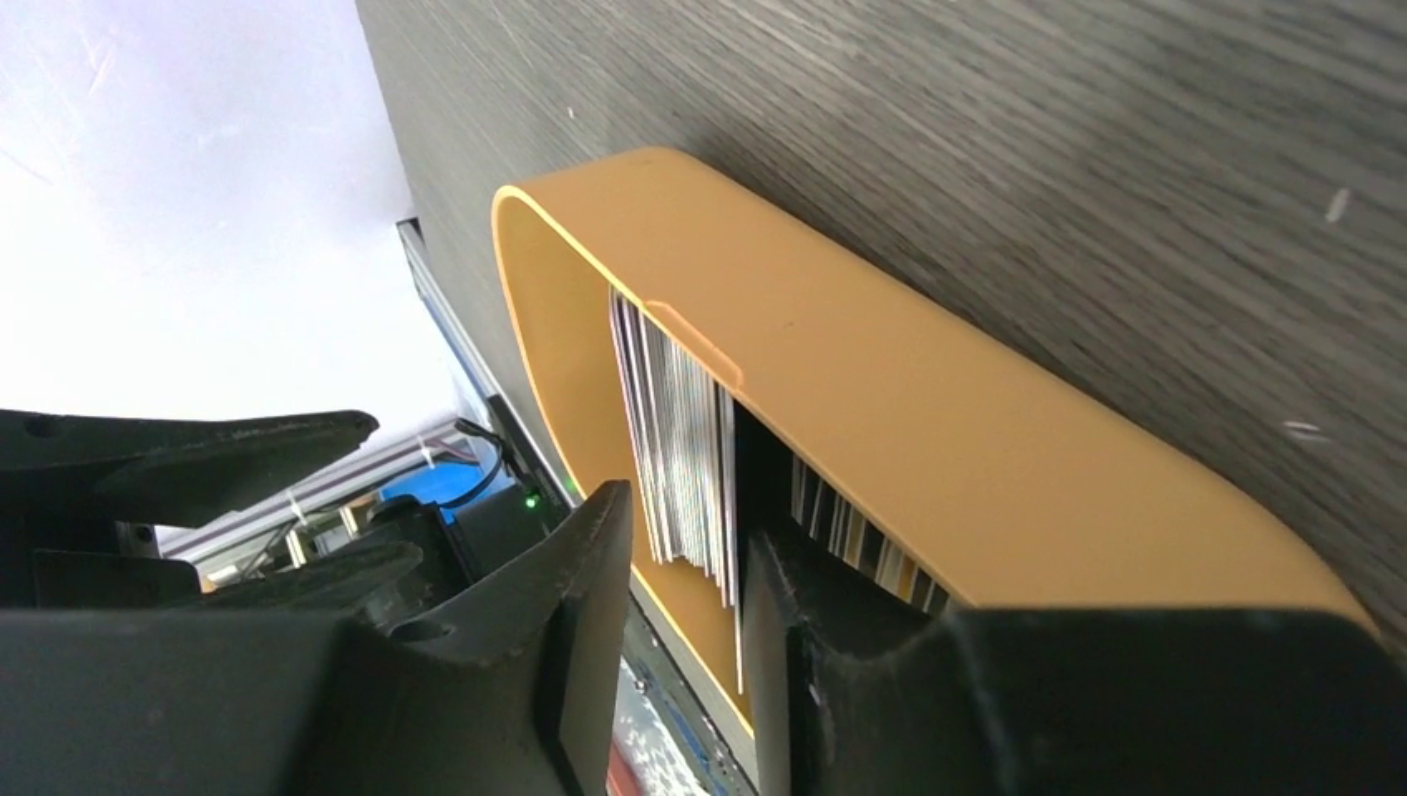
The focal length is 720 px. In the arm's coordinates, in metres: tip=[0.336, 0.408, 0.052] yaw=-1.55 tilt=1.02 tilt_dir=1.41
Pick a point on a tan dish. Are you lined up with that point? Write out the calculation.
Tan dish: at (1052, 513)
Where the gripper would land if it went straight down: (696, 486)
Offset right in the image ≈ 0.064 m
Offset up in the image ≈ 0.053 m (as if seen from straight overhead; perspective puts the point's pixel below the landing spot)
Image right, in the arm's axes = (cos(yaw), sin(yaw)) = (cos(-1.55), sin(-1.55)) = (0.021, -1.000)
Image up, in the arm's axes = (-sin(yaw), cos(yaw)) = (1.000, 0.021)
Move = offset right × image right + offset up × image up = 0.064 × (0.021, -1.000) + 0.053 × (1.000, 0.021) = (0.054, -0.063) m
Goal = tip + move = (0.336, 0.408) + (0.054, -0.063) = (0.390, 0.345) m
Length of the move = √(0.054² + (-0.063)²) = 0.083 m
Lined up (within 0.02 m)? 0.083 ≥ 0.02, so no
